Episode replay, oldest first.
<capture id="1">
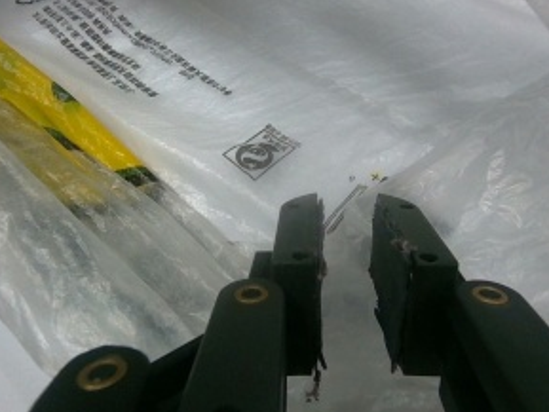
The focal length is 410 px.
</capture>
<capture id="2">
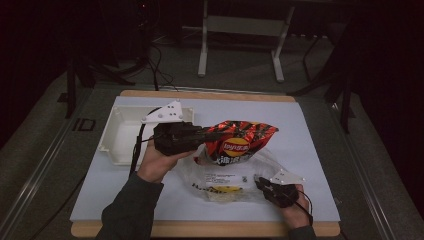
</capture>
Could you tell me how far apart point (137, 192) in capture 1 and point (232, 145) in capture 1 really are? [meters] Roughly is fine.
around 0.04 metres

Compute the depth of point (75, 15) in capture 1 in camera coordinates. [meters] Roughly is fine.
around 0.19 metres

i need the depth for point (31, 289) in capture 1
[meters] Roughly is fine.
around 0.12 metres

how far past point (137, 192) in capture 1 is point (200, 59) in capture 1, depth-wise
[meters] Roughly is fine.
around 0.04 metres

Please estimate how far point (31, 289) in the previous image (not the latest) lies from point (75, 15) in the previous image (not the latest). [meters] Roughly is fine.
around 0.13 metres

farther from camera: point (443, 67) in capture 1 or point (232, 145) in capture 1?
point (443, 67) in capture 1

